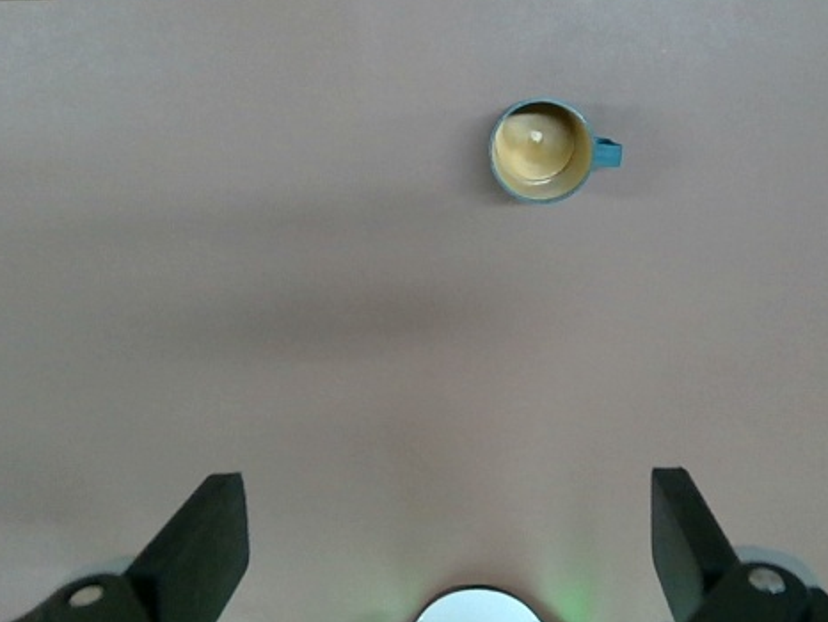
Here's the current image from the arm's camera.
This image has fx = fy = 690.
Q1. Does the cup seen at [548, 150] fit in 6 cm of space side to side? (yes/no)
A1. No.

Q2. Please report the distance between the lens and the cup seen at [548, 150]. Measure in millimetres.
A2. 615 mm.

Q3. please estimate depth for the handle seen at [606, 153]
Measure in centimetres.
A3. 59 cm.

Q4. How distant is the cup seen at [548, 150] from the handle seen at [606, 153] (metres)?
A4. 0.05 m.

